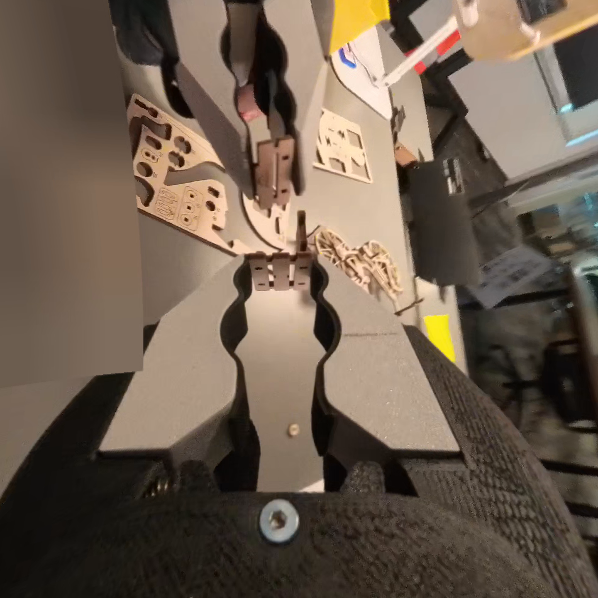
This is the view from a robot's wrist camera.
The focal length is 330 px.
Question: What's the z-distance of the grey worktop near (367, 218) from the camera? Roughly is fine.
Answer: The grey worktop near (367, 218) sits about 46 cm away.

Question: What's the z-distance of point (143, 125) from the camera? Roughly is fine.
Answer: Point (143, 125) sits about 24 cm away.

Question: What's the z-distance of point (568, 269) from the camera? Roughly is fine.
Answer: Point (568, 269) sits about 199 cm away.

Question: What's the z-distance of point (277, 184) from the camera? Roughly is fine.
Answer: Point (277, 184) sits about 15 cm away.

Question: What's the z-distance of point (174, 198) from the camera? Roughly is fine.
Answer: Point (174, 198) sits about 25 cm away.

